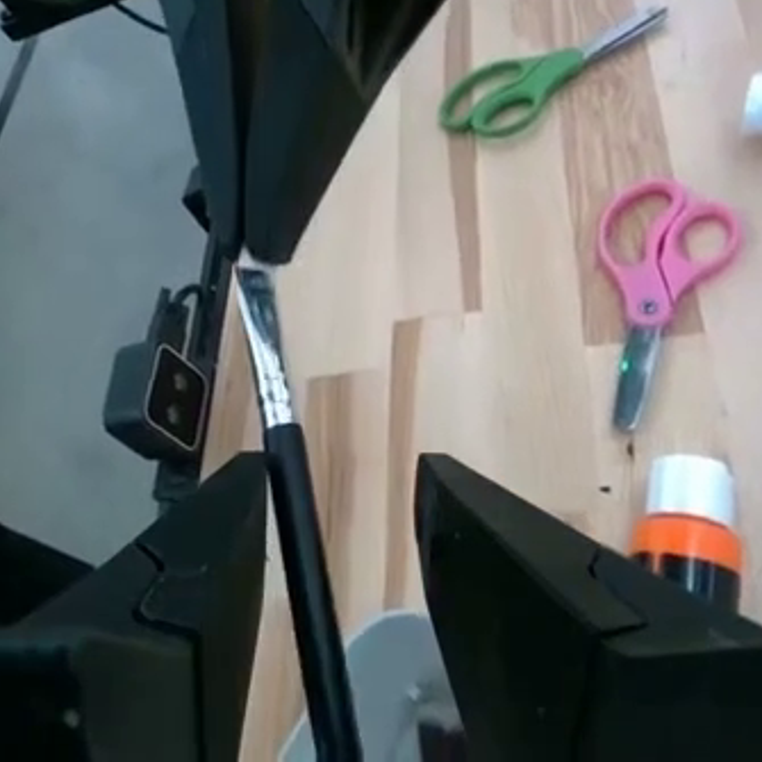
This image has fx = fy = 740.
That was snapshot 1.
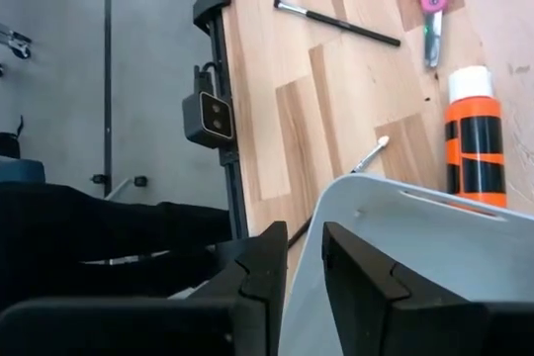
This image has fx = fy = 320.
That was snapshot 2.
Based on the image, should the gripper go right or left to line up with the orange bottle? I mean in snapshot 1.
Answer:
right
